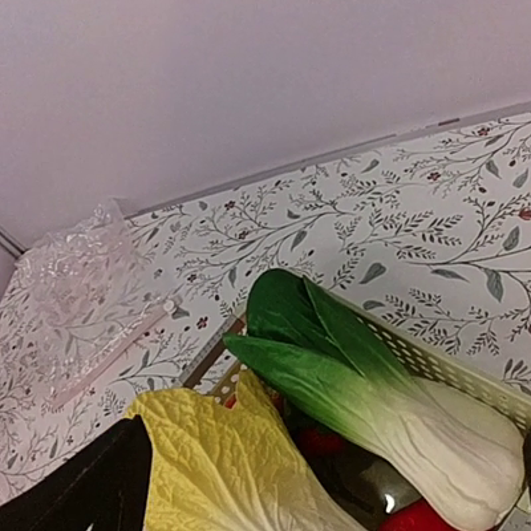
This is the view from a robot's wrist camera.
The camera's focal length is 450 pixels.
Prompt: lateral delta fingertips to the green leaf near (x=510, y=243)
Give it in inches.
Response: 7.1 in right.

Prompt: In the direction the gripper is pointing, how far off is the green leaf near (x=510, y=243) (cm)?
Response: 31.3 cm.

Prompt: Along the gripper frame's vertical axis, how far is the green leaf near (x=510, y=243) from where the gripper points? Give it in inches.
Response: 4.8 in down.

